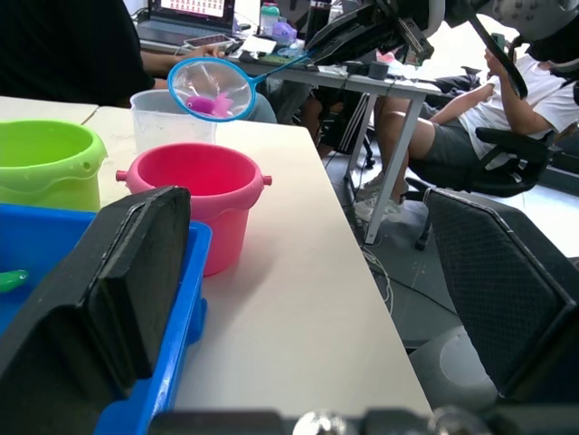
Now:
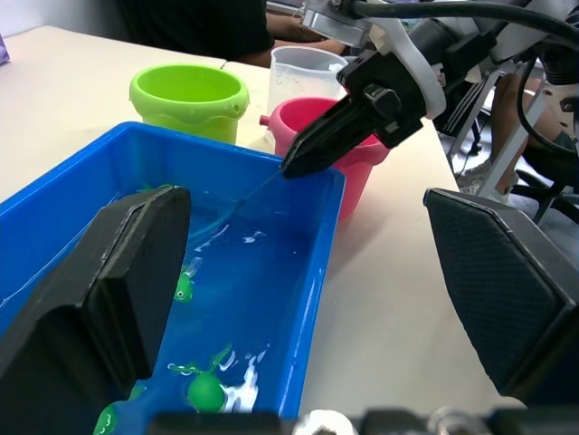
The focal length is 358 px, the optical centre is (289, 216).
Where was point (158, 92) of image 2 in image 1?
out of view
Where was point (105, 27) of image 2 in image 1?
out of view
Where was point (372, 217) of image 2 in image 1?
[260, 259]
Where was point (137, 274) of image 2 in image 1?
on the gripper
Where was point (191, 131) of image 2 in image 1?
[31, 199]
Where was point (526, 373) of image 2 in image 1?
on the gripper
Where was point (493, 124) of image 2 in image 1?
[379, 140]
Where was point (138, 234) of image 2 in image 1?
on the gripper
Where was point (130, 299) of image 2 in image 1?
on the gripper
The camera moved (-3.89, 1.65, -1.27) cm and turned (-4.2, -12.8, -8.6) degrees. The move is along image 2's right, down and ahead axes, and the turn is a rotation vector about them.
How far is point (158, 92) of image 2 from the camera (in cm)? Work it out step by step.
Same point in image 1: out of view, so can't triangulate
Estimated depth ≈ 35.7 cm
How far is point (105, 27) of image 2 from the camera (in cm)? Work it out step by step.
Same point in image 1: out of view, so can't triangulate
Estimated depth ≈ 83.6 cm
